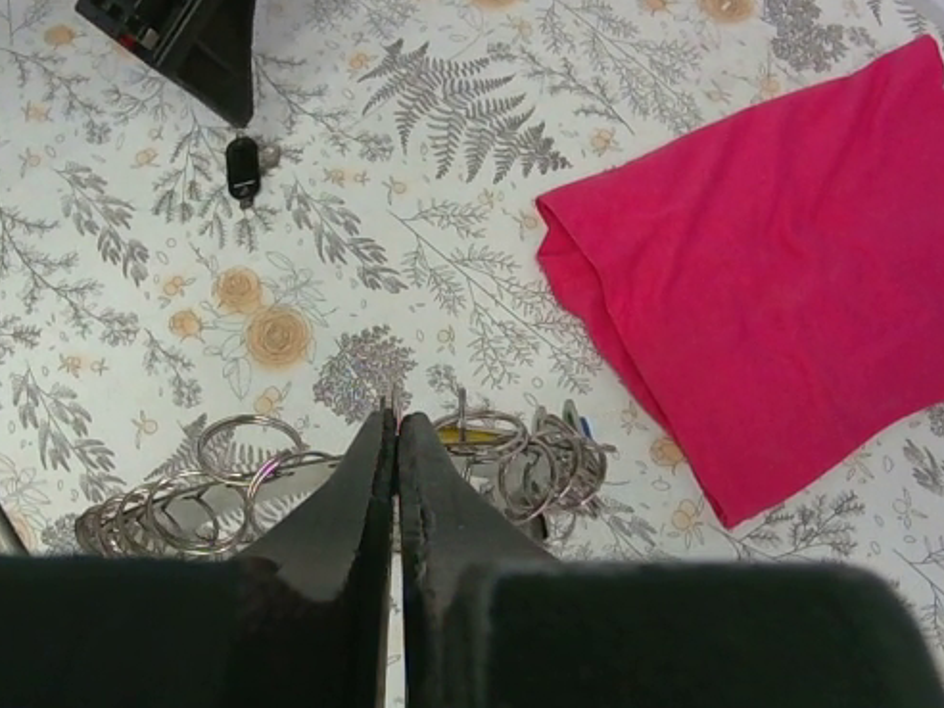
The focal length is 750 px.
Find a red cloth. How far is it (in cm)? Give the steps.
Location: (787, 279)
Opposite edges: (722, 121), (891, 421)
Size in the image = √((891 − 722)² + (421 − 121)²) = 344 px
Physical size ≈ 21.4 cm
Distance = focal length × physical size ÷ size in the image = 750 × 21.4 ÷ 344 = 46.7 cm
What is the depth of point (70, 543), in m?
0.412
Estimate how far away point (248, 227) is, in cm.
48.3
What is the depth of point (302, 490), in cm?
42.3
